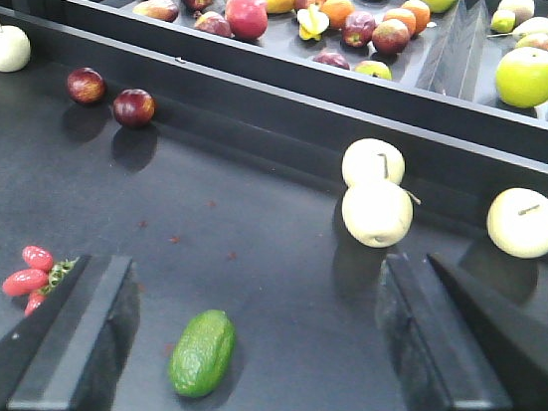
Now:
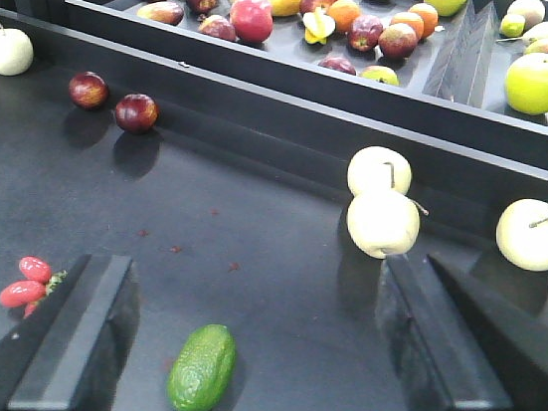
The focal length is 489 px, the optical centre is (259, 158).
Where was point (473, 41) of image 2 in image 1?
[465, 36]
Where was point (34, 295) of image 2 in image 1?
[37, 282]
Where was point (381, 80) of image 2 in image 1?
[374, 74]
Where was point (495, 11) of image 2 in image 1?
[486, 7]
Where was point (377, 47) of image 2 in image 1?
[370, 43]
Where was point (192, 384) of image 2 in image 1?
[193, 366]
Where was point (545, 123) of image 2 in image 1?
[535, 116]
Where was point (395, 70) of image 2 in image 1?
[388, 65]
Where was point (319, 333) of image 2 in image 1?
[316, 319]
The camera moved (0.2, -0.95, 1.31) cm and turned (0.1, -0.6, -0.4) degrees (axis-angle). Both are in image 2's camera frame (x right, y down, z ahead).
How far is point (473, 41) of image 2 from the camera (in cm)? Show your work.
In image 1: (465, 36)
Lens distortion: small
With the camera's turn undone = (465, 36) rotated by (-0.1, 0.6, 0.4) degrees = (472, 38)
Parallax in y = 38 - 41 = -3 px, too small to triangulate
Depth by eye ~ 113.0 cm
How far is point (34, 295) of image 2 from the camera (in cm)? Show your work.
In image 1: (37, 282)
Lens distortion: small
With the camera's turn undone = (37, 282) rotated by (-0.1, 0.6, 0.4) degrees = (42, 281)
Parallax in y = 281 - 295 = -14 px
Pixels from centre = 281 - 158 = 123 px
Depth = (focal length * move down - pixels from centre * move ahead) / parallax = (489 * (-0.95) - 123 * 1.31) / (-14) = (-464.55 - 161.13) / (-14) = -625.68 / (-14) = 44.7 cm
